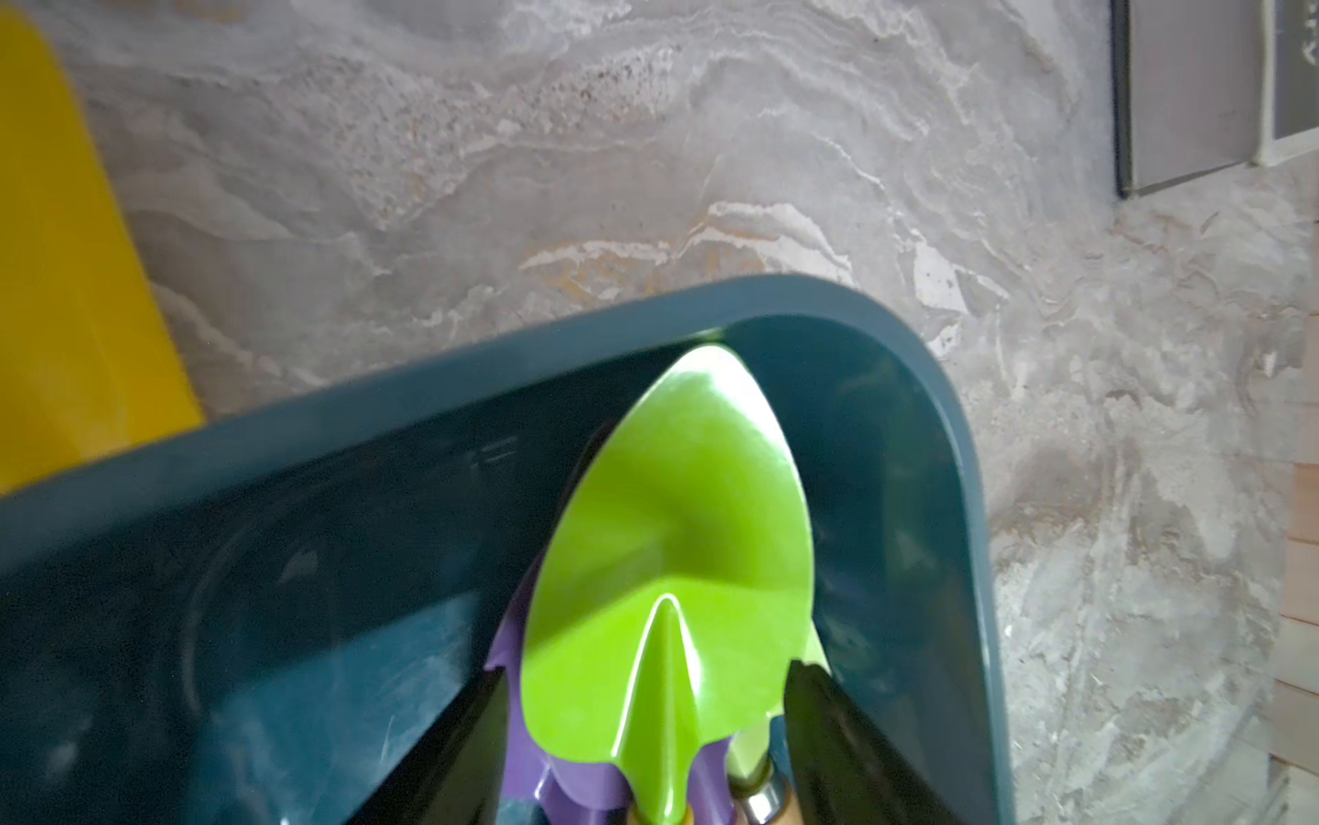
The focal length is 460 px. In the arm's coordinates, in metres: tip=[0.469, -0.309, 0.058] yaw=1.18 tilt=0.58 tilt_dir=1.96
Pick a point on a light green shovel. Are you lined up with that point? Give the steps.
Light green shovel: at (670, 603)
Spot straight below the gripper: (622, 649)
Gap right in the picture: about 0.011 m
Gap up in the picture: about 0.010 m
Picture right, in the arm's axes = (cos(yaw), sin(yaw)) = (cos(1.18), sin(1.18)) = (0.381, 0.925)
Picture up, in the arm's axes = (-sin(yaw), cos(yaw)) = (-0.925, 0.381)
Move = gap right * picture right + gap up * picture up = 0.011 * (0.381, 0.925) + 0.010 * (-0.925, 0.381) = (-0.005, 0.014) m
Goal = tip + move = (0.469, -0.309) + (-0.005, 0.014) = (0.464, -0.295) m
Distance to move = sqrt((-0.005)^2 + 0.014^2) = 0.015 m
Lined up (within 0.02 m)? 0.015 < 0.02, so yes
